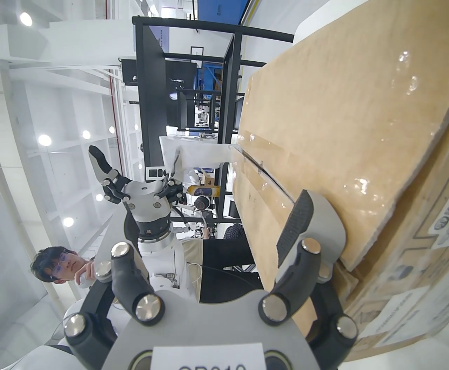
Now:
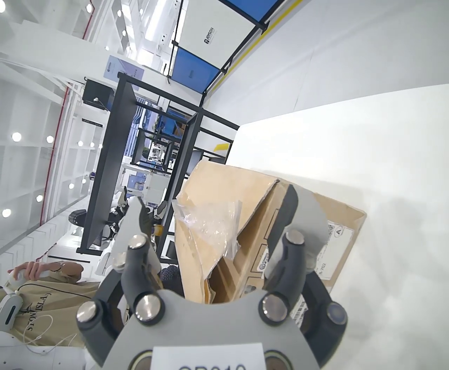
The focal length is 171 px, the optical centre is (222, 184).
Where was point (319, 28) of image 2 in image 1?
out of view
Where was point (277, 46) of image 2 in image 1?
out of view
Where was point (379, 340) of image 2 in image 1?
out of view
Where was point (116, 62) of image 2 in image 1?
hidden
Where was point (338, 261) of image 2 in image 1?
out of view
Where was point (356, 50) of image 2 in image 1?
out of view
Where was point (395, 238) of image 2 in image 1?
out of view
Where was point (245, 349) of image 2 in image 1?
on the gripper
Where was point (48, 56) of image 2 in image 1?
[83, 49]
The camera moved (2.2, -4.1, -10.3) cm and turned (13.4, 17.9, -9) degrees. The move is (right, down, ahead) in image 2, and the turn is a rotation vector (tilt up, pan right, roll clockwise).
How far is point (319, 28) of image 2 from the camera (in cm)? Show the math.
Match in image 1: out of view, so can't triangulate
Estimated depth ≈ 126.0 cm
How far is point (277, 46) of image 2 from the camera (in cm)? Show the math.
Match in image 1: out of view, so can't triangulate
Estimated depth ≈ 180.7 cm
